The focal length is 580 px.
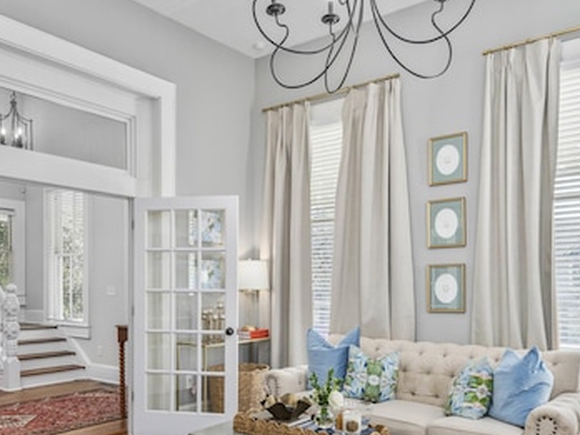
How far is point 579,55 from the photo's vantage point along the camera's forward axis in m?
4.12

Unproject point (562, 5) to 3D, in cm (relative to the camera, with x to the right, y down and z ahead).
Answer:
(191, -148, 417)

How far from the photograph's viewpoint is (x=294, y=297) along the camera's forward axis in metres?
5.30

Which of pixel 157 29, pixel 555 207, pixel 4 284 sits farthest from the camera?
pixel 4 284

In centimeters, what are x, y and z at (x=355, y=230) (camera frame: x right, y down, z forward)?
(57, 12, 503)

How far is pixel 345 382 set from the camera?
13.7 ft

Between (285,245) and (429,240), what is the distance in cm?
145

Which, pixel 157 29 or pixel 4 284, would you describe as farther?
pixel 4 284

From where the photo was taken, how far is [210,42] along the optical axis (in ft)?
18.1

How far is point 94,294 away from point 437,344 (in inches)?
187

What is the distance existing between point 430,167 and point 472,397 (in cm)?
190

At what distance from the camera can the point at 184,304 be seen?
4730mm

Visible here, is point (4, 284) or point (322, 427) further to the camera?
point (4, 284)

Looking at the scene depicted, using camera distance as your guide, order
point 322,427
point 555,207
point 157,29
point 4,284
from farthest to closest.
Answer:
point 4,284 → point 157,29 → point 555,207 → point 322,427

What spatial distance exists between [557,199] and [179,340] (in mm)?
3091

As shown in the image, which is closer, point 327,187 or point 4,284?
point 327,187

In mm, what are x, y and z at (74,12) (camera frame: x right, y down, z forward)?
(-1598, -1506, 4342)

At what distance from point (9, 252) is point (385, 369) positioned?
6.86 meters

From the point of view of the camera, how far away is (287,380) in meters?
4.22

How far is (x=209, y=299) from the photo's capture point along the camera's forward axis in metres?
4.74

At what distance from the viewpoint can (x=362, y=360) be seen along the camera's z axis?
4.19m

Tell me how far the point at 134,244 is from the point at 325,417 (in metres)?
2.48

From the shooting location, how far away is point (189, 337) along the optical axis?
4685mm
